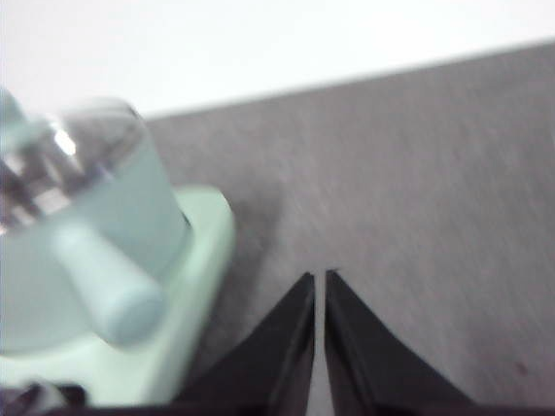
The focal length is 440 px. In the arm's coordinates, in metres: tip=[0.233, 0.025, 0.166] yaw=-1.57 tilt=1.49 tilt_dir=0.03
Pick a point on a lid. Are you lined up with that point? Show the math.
Lid: at (55, 156)
Spot straight below the gripper: below the picture
Error right in the picture ≈ -0.173 m
Error up in the picture ≈ 0.166 m
Picture right, in the arm's axes = (cos(yaw), sin(yaw)) = (cos(-1.57), sin(-1.57)) = (0.001, -1.000)
Picture up, in the arm's axes = (-sin(yaw), cos(yaw)) = (1.000, 0.001)
Move = error right · picture right + error up · picture up = -0.173 · (0.001, -1.000) + 0.166 · (1.000, 0.001) = (0.166, 0.173) m
New position = tip + move = (0.233, 0.025) + (0.166, 0.173) = (0.399, 0.198) m
Distance to move = √(0.166² + 0.173²) = 0.240 m
Lined up (within 0.02 m)? 0.240 ≥ 0.02, so no
